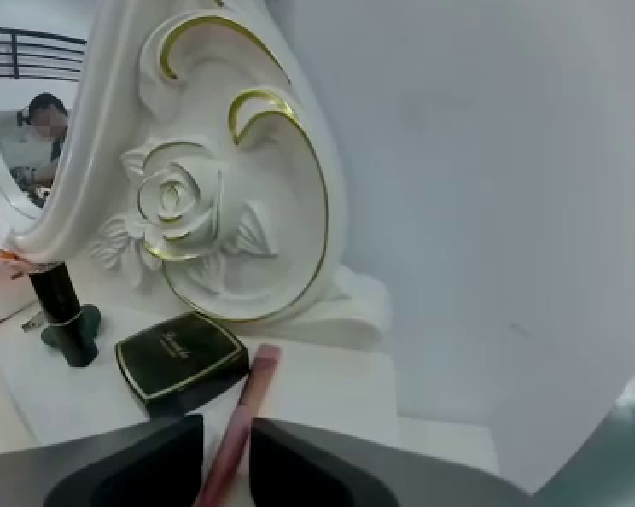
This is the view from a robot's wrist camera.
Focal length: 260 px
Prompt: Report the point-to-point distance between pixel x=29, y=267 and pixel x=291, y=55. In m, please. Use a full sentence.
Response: From pixel x=29, y=267 to pixel x=291, y=55 it is 0.331 m.

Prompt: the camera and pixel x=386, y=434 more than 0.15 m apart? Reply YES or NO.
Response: NO

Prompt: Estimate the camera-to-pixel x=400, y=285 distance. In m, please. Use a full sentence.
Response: Pixel x=400, y=285 appears at a camera distance of 0.172 m.

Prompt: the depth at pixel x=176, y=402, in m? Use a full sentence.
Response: The camera is separated from pixel x=176, y=402 by 0.096 m.

